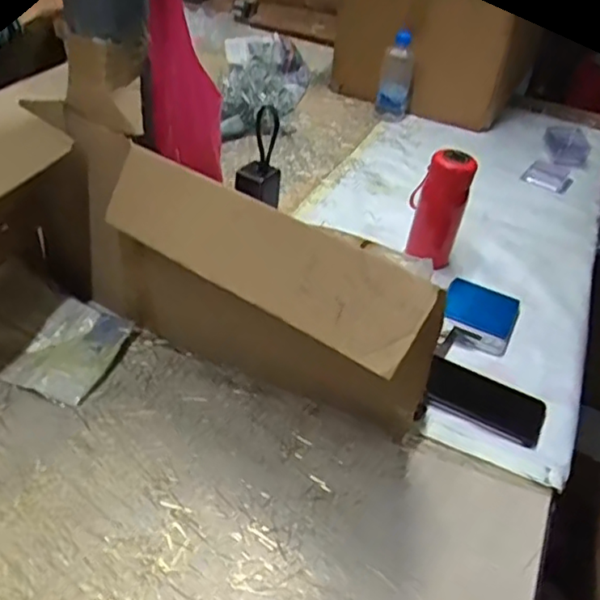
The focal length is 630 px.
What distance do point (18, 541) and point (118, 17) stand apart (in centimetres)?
52.9

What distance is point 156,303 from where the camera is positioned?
803mm

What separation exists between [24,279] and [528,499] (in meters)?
0.648

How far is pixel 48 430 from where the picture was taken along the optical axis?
27.44 inches

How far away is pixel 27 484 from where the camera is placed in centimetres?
64.2

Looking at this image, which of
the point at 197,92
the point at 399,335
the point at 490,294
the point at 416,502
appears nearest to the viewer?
the point at 399,335

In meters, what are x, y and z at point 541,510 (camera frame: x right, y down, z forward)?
(0.258, 0.225, 0.676)

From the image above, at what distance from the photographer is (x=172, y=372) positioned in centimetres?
78.6

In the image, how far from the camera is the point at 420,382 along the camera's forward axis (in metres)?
0.659

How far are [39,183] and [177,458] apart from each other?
39.7 cm

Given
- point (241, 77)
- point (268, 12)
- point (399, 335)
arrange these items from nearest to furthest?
point (399, 335) < point (241, 77) < point (268, 12)

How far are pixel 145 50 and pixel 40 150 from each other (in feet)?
0.525

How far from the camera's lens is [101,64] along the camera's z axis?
67.2cm

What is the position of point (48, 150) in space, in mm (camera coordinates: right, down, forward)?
(-272, -161, 683)

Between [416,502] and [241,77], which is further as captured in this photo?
[241,77]

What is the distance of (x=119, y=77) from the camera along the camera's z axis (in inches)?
27.08

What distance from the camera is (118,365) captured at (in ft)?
2.559

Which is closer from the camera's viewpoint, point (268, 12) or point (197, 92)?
point (197, 92)

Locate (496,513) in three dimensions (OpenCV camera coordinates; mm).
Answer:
(211, 228, 678)

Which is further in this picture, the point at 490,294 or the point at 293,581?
the point at 490,294

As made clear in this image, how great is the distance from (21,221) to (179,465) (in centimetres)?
41.0

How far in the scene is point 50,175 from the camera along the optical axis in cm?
79.4

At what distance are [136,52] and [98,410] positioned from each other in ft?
1.321
